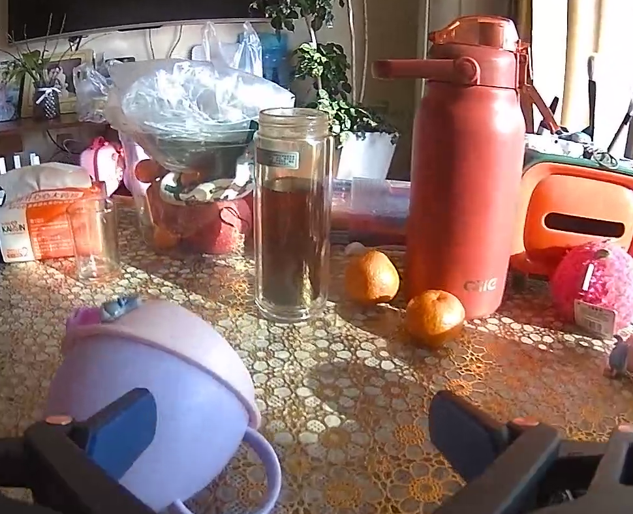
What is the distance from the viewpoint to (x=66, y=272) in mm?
495

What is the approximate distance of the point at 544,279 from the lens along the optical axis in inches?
19.18

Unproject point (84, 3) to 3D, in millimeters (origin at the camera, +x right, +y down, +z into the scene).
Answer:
(-925, -1046, 1620)

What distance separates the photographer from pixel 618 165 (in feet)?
1.447

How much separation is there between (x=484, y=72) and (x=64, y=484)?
39.1 centimetres

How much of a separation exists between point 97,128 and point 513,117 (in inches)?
67.03

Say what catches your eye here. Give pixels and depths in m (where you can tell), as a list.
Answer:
- tissue pack (46, 221): 0.498 m
- pink fuzzy ball (595, 280): 0.400 m
- glass tea jar (292, 216)
- red bottle (463, 176): 0.387 m
- empty glass (98, 241)
- purple cup (162, 393)

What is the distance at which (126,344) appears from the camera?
0.210 metres

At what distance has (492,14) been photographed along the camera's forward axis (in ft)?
4.655

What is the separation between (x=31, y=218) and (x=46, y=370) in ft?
0.766

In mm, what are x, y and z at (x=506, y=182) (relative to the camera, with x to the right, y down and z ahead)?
(161, -64, 389)

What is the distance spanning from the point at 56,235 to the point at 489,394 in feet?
1.579

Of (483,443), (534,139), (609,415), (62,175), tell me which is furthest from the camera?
(62,175)

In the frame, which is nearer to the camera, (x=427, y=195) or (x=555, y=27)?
(x=427, y=195)

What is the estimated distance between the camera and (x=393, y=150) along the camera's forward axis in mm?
1883

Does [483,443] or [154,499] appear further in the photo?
[154,499]

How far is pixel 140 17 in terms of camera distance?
5.485 ft

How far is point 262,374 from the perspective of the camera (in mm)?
357
